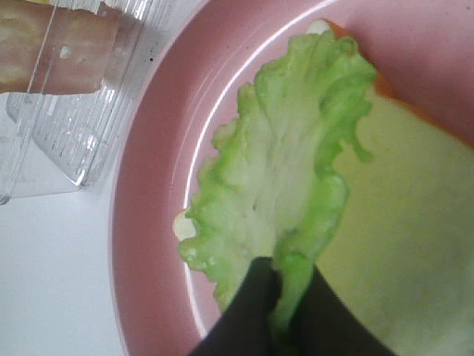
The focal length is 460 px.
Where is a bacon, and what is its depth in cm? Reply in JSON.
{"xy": [12, 25], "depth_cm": 20.2}
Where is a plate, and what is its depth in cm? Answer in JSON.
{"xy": [467, 41], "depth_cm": 14.8}
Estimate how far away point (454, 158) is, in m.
0.126
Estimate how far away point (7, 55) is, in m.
0.206
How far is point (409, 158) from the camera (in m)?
0.132
